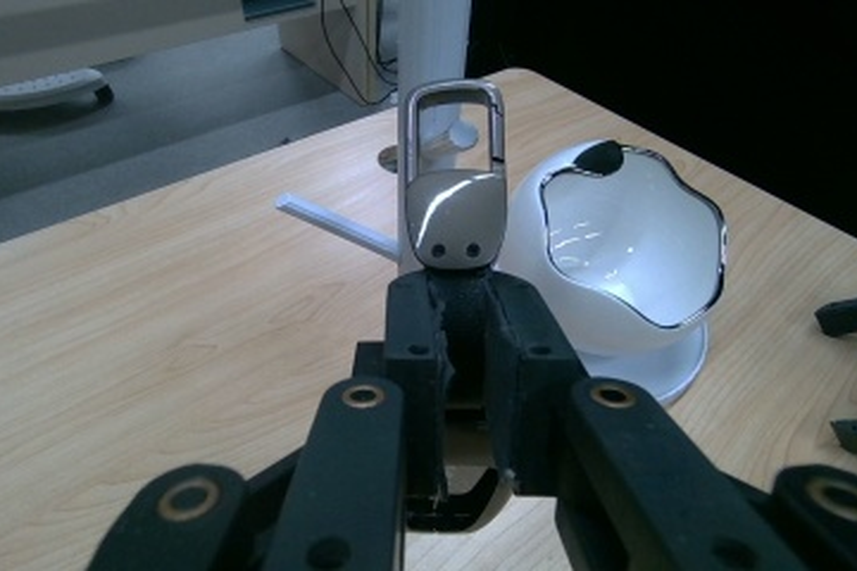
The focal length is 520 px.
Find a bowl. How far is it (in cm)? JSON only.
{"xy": [617, 231], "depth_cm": 35.7}
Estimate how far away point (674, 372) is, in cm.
32.1
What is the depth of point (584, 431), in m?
0.07
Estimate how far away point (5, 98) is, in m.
1.46
